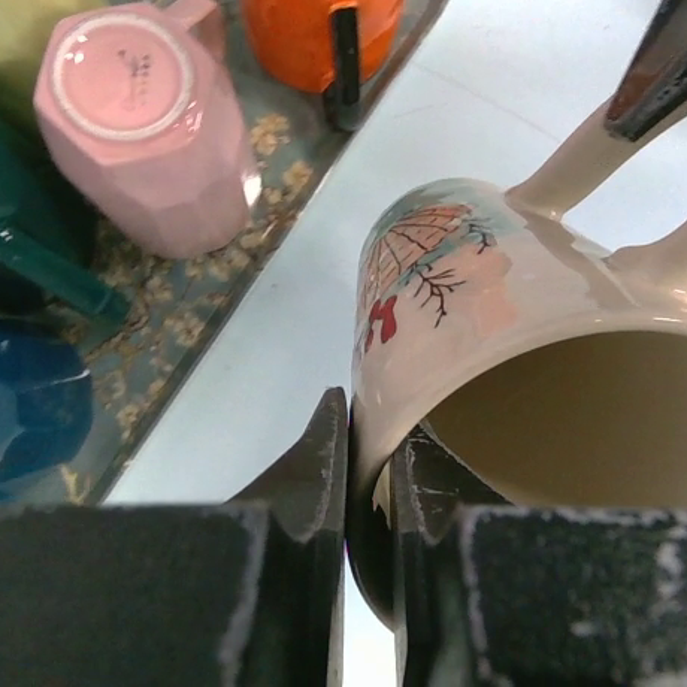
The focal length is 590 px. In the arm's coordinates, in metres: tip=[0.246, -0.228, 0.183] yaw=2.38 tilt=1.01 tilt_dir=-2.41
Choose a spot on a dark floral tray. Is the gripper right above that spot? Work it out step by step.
Dark floral tray: at (185, 299)
Spot straight below the gripper: (374, 402)
Gap right in the picture ≈ -0.085 m
Gap up in the picture ≈ 0.057 m
Picture right, in the arm's axes = (cos(yaw), sin(yaw)) = (cos(2.38), sin(2.38)) = (-0.724, 0.690)
Picture up, in the arm's axes = (-sin(yaw), cos(yaw)) = (-0.690, -0.724)
Move = gap right × picture right + gap up × picture up = -0.085 × (-0.724, 0.690) + 0.057 × (-0.690, -0.724) = (0.022, -0.100) m
New position = tip + move = (0.246, -0.228) + (0.022, -0.100) = (0.268, -0.328) m
Distance to move = √(0.022² + (-0.100)²) = 0.102 m
Lined up (within 0.02 m)? 0.102 ≥ 0.02, so no
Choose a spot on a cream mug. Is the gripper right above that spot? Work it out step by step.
Cream mug: at (563, 332)
Spot straight below the gripper: (374, 402)
Gap right in the picture ≈ 0.024 m
Gap up in the picture ≈ 0.011 m
Picture right, in the arm's axes = (cos(yaw), sin(yaw)) = (cos(2.38), sin(2.38)) = (-0.724, 0.690)
Picture up, in the arm's axes = (-sin(yaw), cos(yaw)) = (-0.690, -0.724)
Move = gap right × picture right + gap up × picture up = 0.024 × (-0.724, 0.690) + 0.011 × (-0.690, -0.724) = (-0.025, 0.009) m
New position = tip + move = (0.246, -0.228) + (-0.025, 0.009) = (0.221, -0.219) m
Distance to move = √((-0.025)² + 0.009²) = 0.027 m
Lined up (within 0.02 m)? 0.027 ≥ 0.02, so no
